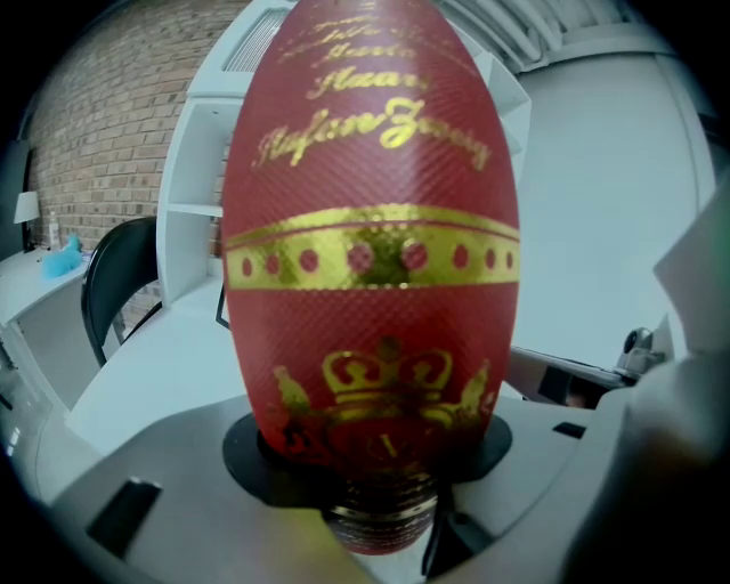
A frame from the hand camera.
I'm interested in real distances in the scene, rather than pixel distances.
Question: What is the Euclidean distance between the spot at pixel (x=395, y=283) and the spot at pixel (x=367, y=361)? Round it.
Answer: 1 inch

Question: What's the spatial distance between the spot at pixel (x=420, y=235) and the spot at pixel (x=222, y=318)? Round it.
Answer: 18 inches

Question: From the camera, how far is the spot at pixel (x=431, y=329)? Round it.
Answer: 2 inches

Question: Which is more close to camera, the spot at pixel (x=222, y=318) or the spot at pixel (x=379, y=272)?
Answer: the spot at pixel (x=379, y=272)

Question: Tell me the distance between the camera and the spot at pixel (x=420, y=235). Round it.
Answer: 2 inches

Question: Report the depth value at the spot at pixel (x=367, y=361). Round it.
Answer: 2 inches

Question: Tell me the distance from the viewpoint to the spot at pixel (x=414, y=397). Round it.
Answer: 2 inches

